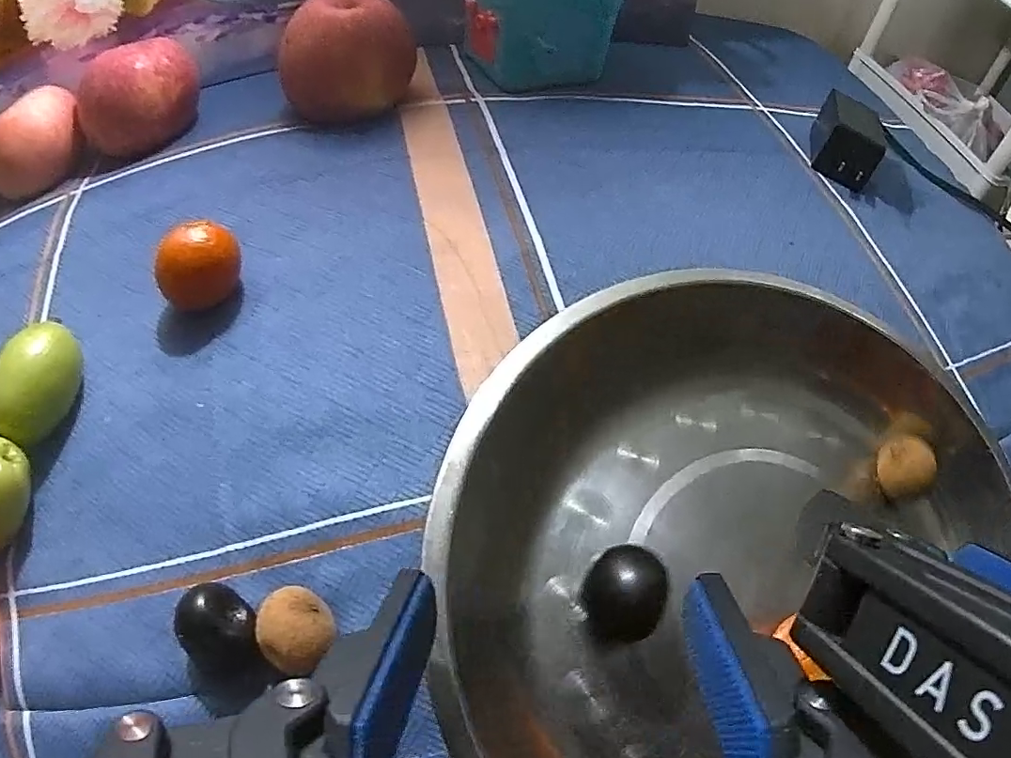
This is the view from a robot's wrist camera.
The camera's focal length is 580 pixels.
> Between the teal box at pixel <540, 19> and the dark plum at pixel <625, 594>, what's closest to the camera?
the dark plum
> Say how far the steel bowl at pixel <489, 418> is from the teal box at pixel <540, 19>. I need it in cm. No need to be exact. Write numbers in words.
twenty-four centimetres
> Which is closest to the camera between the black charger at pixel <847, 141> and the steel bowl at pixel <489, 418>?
the steel bowl
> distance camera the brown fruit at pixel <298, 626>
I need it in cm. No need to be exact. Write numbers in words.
fourteen centimetres
